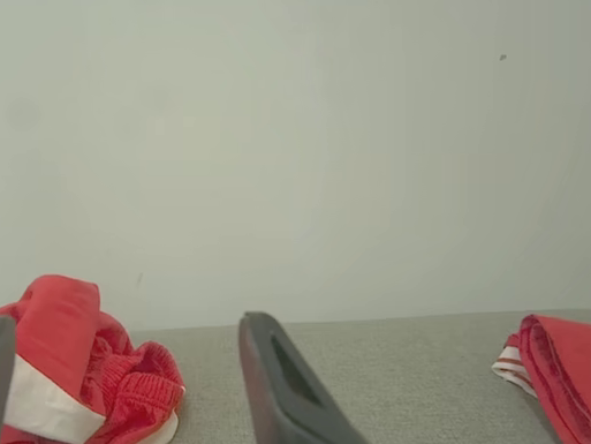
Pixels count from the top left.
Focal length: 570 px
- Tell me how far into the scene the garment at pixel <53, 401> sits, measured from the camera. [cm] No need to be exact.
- 25 centimetres
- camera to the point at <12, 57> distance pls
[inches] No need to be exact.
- 23 inches
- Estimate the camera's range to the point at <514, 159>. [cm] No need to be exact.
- 66 centimetres
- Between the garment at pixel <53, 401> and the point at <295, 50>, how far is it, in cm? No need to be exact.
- 46 centimetres
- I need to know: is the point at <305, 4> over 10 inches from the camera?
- yes
